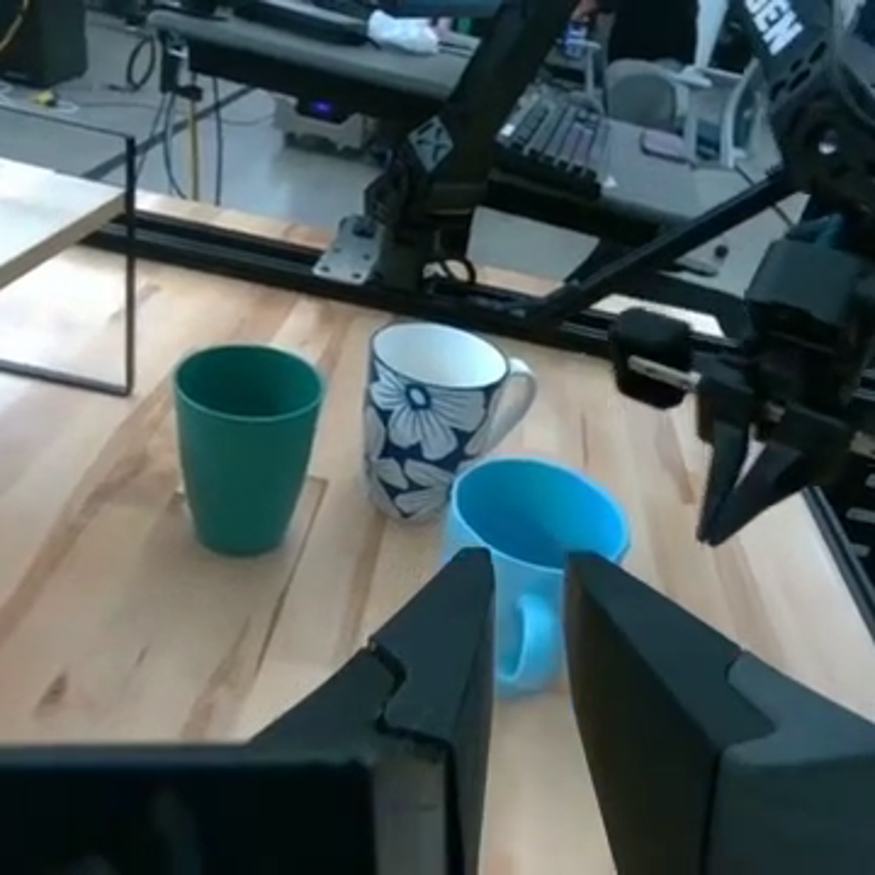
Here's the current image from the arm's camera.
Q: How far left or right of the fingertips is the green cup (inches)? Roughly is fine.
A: left 5 in
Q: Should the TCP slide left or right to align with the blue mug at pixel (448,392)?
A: left
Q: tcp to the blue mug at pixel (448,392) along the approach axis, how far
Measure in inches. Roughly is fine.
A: 13 in
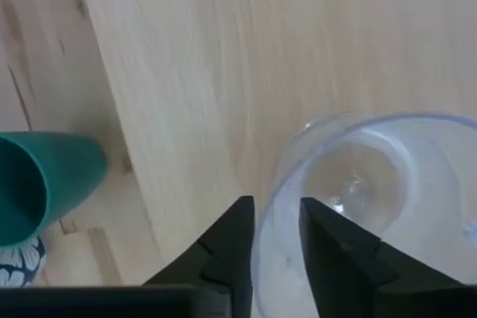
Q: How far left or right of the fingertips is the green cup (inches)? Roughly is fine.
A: left 8 in
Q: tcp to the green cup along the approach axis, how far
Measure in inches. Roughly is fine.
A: 6 in
